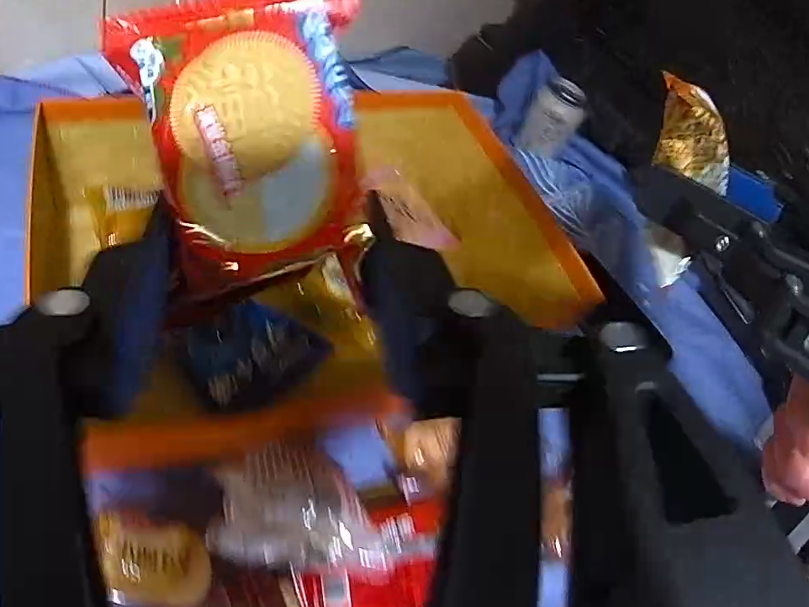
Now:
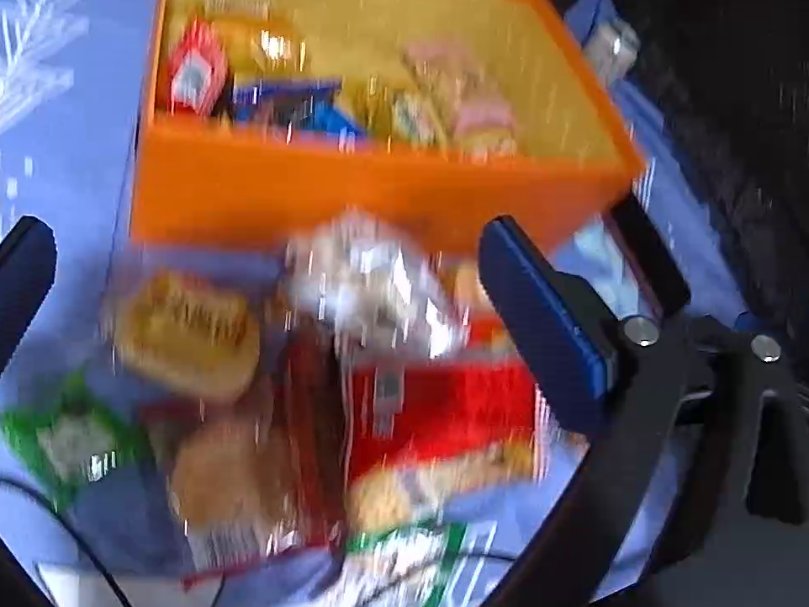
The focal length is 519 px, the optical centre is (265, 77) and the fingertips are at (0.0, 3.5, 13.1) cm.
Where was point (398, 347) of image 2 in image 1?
[331, 563]
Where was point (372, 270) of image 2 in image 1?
[287, 523]
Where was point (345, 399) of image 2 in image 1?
[293, 600]
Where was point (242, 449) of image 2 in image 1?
out of view
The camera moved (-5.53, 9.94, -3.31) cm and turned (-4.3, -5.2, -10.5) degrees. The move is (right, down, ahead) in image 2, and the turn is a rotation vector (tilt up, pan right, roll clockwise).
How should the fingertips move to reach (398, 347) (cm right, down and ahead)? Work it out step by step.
In image 1: (331, 563)
Lens distortion: too large to triangulate
Depth by eye ≈ 20.4 cm
Right of the camera ≈ 5.9 cm
Down from the camera ≈ 12.1 cm
From the fingertips = (right, down, depth) - fingertips = (5.9, 12.1, 20.4) - (0.0, 3.5, 13.1) = (5.9, 8.6, 7.3) cm
Between the fingers? no
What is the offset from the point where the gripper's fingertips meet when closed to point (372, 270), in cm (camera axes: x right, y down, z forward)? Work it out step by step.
In image 1: (287, 523)
Lens distortion: too large to triangulate
Depth by eye ≈ 21.2 cm
Right of the camera ≈ 4.6 cm
Down from the camera ≈ 8.4 cm
From the fingertips = (right, down, depth) - fingertips = (4.6, 8.4, 21.2) - (0.0, 3.5, 13.1) = (4.6, 4.9, 8.1) cm
Between the fingers? no
